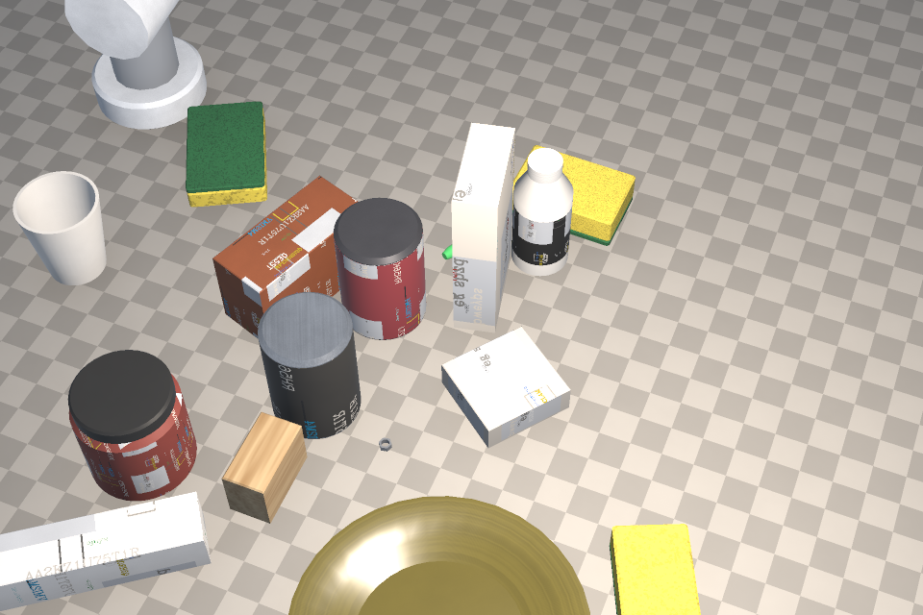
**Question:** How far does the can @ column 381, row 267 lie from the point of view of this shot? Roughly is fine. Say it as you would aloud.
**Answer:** One hundred ten centimetres

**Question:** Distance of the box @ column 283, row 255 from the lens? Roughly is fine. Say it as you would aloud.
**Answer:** One hundred fourteen centimetres

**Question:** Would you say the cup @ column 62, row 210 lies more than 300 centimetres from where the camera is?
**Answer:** No

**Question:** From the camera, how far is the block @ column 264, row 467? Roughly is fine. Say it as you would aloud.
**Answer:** One hundred five centimetres

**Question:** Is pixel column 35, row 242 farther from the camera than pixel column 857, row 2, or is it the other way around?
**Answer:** Pixel column 857, row 2

